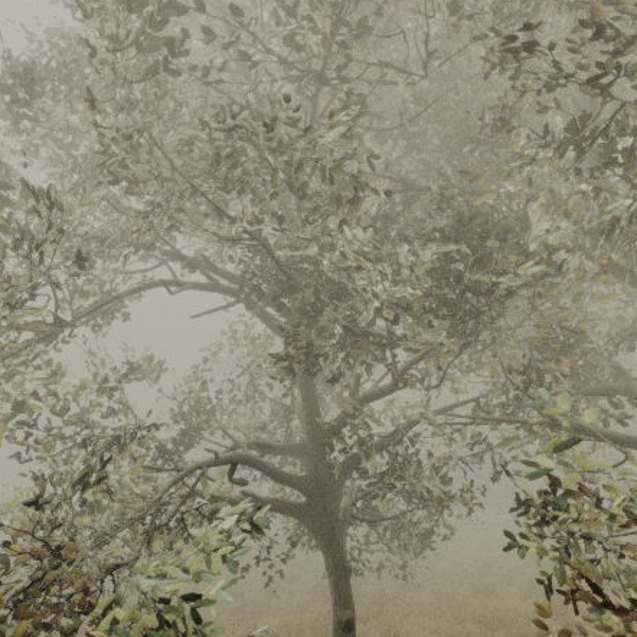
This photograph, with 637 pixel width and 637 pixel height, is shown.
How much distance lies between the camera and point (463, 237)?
6.40 meters

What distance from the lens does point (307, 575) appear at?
2070 cm

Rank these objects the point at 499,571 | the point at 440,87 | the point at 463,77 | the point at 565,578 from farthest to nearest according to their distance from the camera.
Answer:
the point at 499,571
the point at 440,87
the point at 463,77
the point at 565,578

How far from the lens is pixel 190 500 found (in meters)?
7.98

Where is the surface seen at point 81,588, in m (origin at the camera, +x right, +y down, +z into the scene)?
(-2.24, 2.53, 4.23)

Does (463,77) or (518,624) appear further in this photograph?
(518,624)

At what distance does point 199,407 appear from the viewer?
37.3ft

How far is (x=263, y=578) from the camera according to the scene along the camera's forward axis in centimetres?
1935

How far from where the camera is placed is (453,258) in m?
6.77

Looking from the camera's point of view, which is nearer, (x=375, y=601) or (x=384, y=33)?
(x=384, y=33)

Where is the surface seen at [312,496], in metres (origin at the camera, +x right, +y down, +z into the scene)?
(-0.16, 3.09, 8.15)

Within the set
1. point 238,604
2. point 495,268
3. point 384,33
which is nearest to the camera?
point 495,268

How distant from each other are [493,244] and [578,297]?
1201 millimetres

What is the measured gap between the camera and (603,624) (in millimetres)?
4106

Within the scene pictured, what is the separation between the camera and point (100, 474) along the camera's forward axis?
16.0 ft

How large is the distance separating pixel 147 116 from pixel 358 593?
1667 cm

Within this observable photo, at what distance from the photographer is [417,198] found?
26.2ft

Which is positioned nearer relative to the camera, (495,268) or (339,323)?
(495,268)

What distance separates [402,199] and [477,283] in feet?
12.2

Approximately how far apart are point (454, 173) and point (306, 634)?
10893mm

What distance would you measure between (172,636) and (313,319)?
4185 millimetres

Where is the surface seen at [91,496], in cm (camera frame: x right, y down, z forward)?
(-275, 214, 540)

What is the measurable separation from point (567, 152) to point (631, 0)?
278 centimetres
